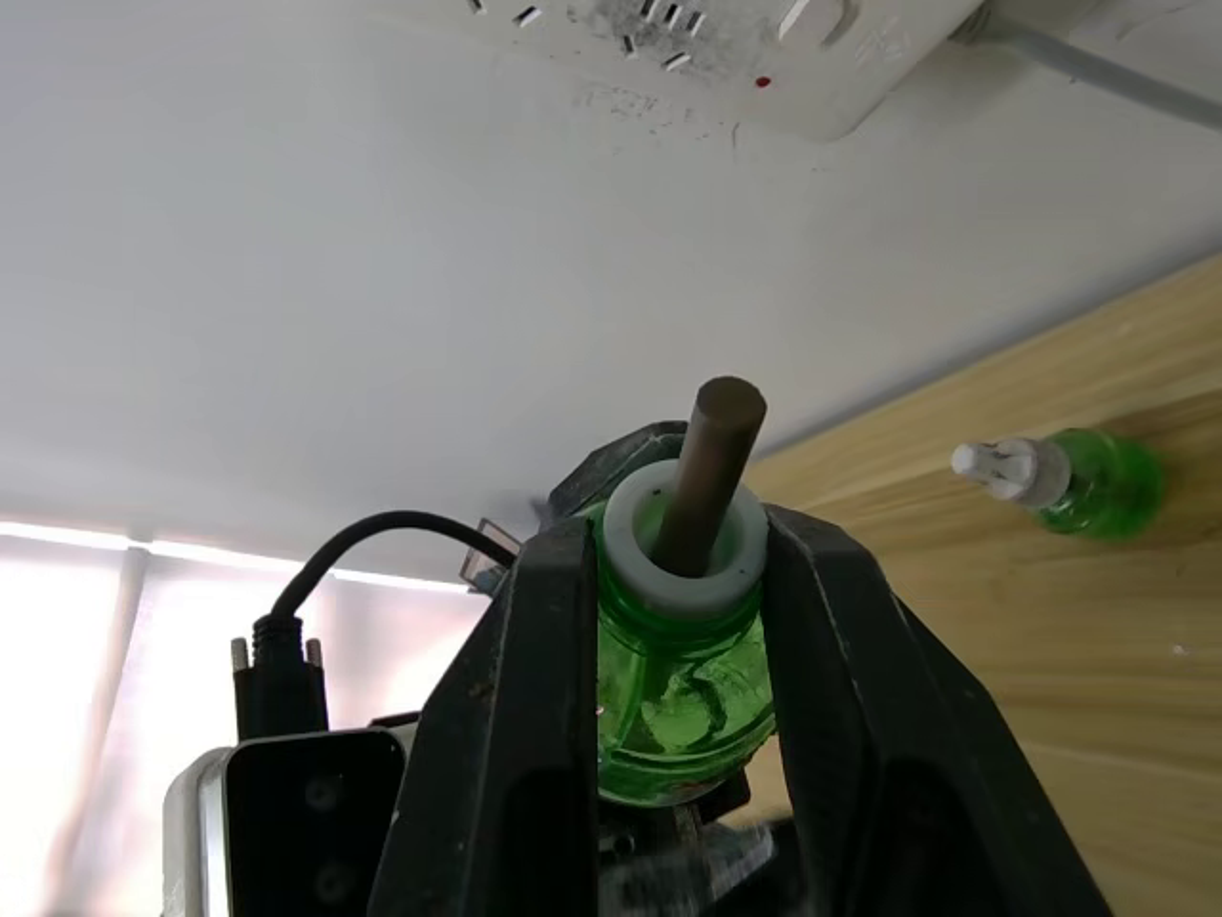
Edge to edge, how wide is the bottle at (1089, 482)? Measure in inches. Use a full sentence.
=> A grasp on the bottle at (1089, 482) requires a jaw opening of about 1.5 in.
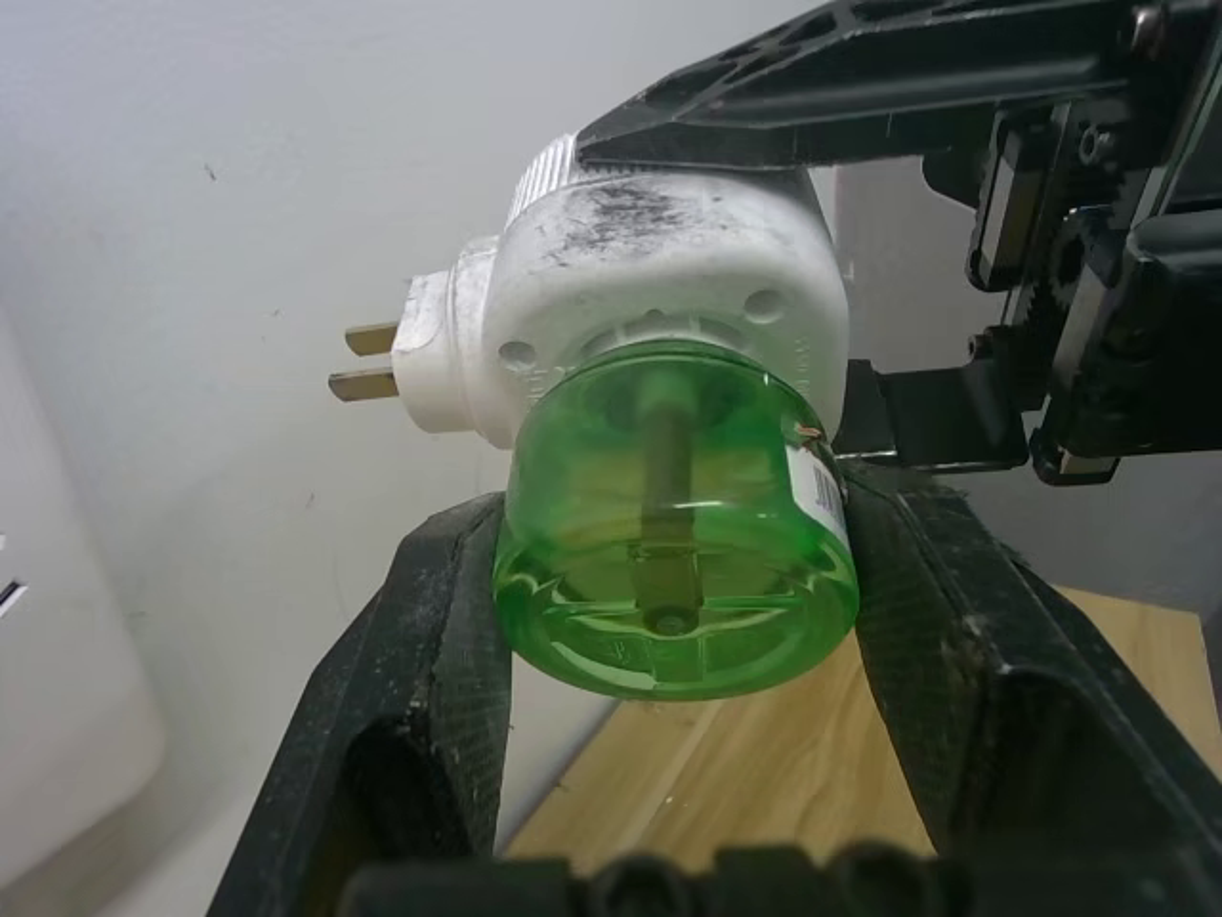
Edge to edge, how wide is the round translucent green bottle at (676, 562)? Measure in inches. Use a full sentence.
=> A grasp on the round translucent green bottle at (676, 562) requires a jaw opening of about 1.5 in.
